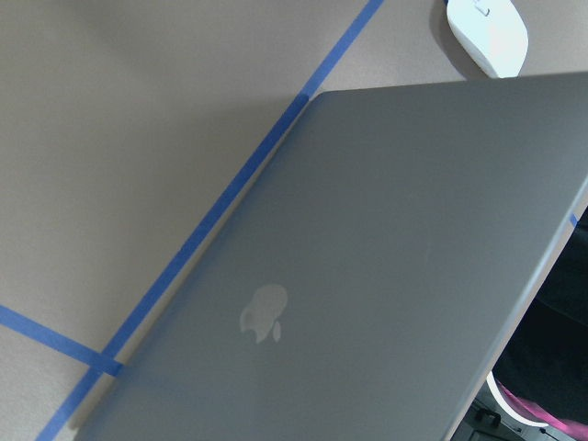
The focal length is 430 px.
Question: Can you tell if the surface at (182,242) is more than 200 millimeters away from the camera?
Answer: yep

Question: Looking at this photo, what's the depth of the surface at (222,114)?
Answer: 296 millimeters

Question: 100 millimeters — is the surface at (327,262) closer than that to the camera?
Answer: nope

